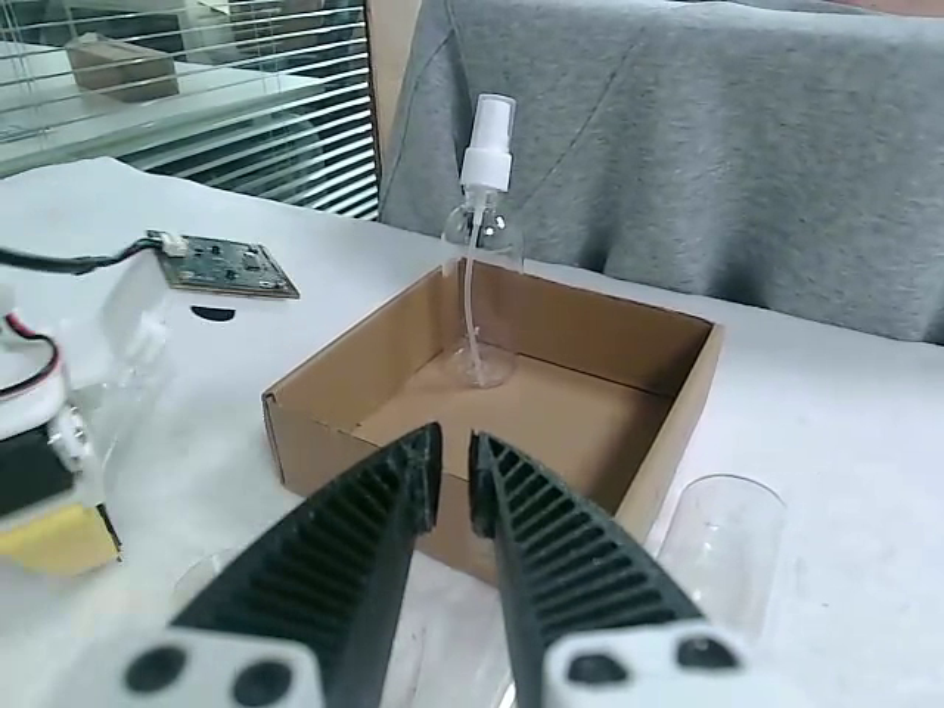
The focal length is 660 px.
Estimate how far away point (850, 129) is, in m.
0.383
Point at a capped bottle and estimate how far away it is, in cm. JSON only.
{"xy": [480, 280], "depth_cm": 34.7}
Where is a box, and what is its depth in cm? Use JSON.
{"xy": [590, 427], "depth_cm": 34.8}
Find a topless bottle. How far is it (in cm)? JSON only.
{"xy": [724, 546], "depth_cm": 28.1}
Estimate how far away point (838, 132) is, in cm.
38.6
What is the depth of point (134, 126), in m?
0.816
